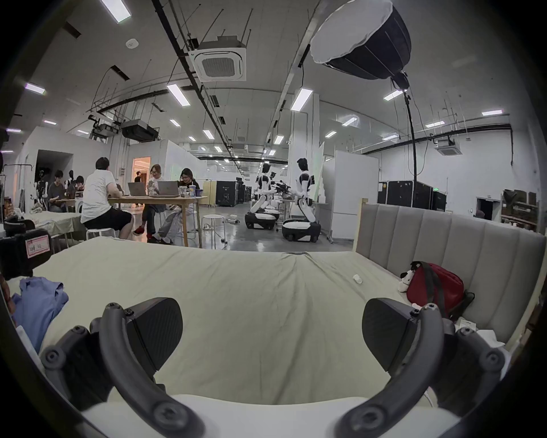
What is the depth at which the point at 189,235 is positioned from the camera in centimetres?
272.4

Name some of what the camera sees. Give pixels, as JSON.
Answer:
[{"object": "red bag", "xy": [433, 286]}]

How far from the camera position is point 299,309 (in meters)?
0.453

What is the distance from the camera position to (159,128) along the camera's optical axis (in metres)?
5.508

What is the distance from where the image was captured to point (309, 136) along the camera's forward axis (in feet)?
18.093

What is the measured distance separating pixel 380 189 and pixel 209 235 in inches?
177.66

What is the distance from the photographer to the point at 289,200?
363.5 cm

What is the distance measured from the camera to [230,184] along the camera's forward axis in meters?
7.700

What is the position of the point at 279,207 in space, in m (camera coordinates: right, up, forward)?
(0.156, 0.337, 4.755)

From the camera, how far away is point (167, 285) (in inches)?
19.17

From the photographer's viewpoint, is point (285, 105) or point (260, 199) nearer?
point (260, 199)

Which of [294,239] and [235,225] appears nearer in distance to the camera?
[294,239]

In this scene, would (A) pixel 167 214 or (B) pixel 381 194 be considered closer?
(A) pixel 167 214

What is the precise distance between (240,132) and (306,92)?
5.939 m

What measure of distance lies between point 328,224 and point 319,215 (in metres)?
0.545

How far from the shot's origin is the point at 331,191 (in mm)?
3085

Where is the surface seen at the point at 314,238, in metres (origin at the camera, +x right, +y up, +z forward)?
(0.745, -0.344, 2.860)

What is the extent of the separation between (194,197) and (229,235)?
1.336 meters
